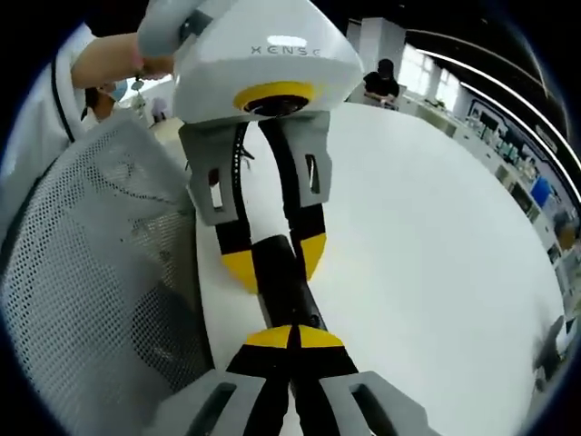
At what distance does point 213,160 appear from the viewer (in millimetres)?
99

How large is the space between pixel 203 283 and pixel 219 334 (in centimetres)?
5.0

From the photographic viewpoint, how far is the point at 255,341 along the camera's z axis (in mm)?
86

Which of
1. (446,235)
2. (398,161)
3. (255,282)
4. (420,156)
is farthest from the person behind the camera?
(420,156)

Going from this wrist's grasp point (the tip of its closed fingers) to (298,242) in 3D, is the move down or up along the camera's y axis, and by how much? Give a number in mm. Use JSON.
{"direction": "up", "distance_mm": 47}

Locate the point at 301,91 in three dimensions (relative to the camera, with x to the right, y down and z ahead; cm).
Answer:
(0.3, -4.5, 4.9)

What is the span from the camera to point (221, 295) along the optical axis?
155 millimetres

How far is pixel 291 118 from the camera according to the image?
0.10m

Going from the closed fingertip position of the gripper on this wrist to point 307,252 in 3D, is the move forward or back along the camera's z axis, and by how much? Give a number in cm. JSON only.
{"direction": "forward", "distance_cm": 2.8}

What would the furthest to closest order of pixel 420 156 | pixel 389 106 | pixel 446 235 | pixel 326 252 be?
1. pixel 389 106
2. pixel 420 156
3. pixel 446 235
4. pixel 326 252

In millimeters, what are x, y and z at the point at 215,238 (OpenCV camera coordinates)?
(-81, 7, 193)

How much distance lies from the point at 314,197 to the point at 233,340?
0.13 meters

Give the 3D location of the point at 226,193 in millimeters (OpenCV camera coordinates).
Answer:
(-41, -24, 113)

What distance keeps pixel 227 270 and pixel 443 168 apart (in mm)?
546

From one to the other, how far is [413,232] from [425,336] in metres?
0.13

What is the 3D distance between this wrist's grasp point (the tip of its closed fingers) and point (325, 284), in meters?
0.05

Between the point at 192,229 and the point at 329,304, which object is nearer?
the point at 329,304

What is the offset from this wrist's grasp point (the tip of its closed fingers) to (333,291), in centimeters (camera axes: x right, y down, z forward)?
(2.6, -0.2, 3.7)

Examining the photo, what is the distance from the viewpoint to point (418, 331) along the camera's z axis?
0.447 ft

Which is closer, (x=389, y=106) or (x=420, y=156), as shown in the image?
(x=420, y=156)

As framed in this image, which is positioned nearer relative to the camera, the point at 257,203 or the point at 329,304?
the point at 329,304

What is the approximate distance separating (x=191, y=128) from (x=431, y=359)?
26.2 cm

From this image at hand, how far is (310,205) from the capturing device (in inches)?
5.50

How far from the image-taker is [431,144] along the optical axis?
0.49 meters

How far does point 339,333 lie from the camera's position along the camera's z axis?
0.14 m

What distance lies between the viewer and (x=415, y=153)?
15.40 inches

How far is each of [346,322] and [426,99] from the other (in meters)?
4.92
